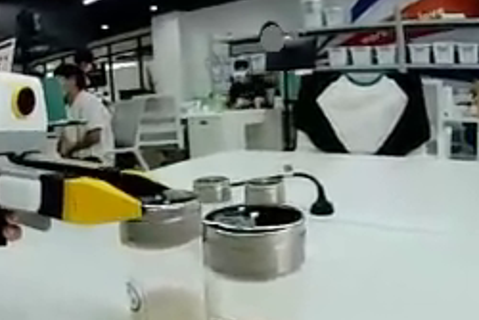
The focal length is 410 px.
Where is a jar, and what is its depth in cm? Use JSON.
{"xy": [253, 244], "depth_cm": 18.7}
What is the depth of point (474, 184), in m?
0.660
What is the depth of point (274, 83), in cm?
420.2
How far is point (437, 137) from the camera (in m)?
2.243
